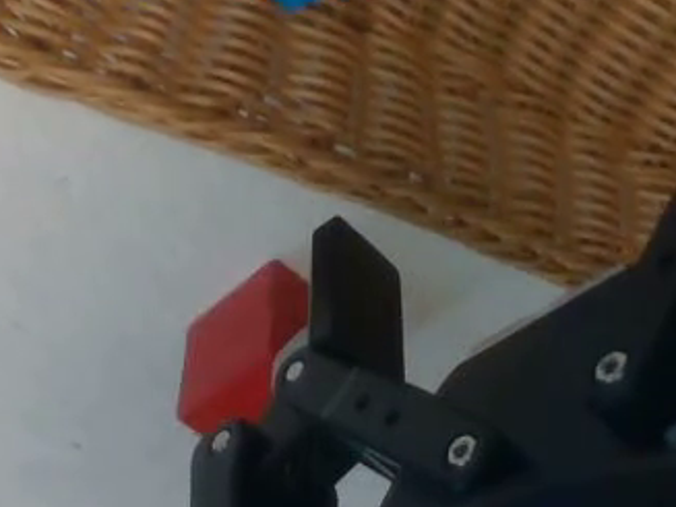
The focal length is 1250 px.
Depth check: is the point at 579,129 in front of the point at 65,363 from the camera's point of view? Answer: Yes
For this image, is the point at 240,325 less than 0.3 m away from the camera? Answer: No
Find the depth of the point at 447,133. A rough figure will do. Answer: 0.38 m from the camera.
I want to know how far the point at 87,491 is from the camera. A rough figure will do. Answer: The camera is 0.55 m from the point at 87,491.
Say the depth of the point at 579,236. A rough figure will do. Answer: Close to 0.40 m.
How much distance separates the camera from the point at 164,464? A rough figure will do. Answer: Depth: 0.54 m.
